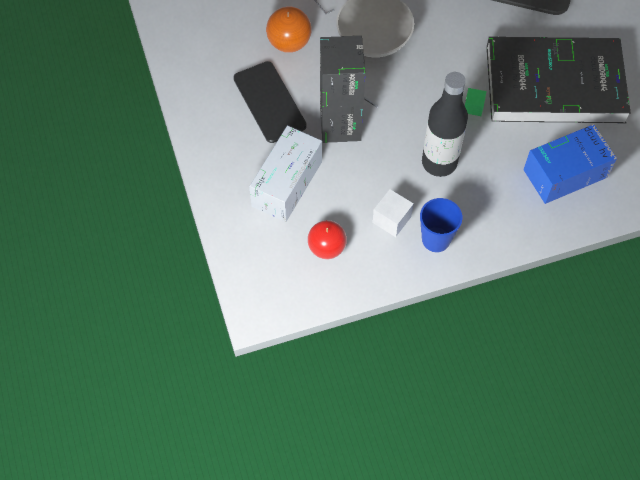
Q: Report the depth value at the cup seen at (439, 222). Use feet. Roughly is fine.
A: 6
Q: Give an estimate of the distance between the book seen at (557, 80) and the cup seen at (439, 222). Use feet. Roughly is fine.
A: 1
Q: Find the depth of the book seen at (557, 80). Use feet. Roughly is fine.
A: 6
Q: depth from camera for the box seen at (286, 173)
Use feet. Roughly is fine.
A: 6
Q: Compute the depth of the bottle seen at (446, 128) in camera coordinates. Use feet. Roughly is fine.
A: 5
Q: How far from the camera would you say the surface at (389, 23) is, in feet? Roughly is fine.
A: 6
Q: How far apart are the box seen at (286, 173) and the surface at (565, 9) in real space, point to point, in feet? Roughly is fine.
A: 2
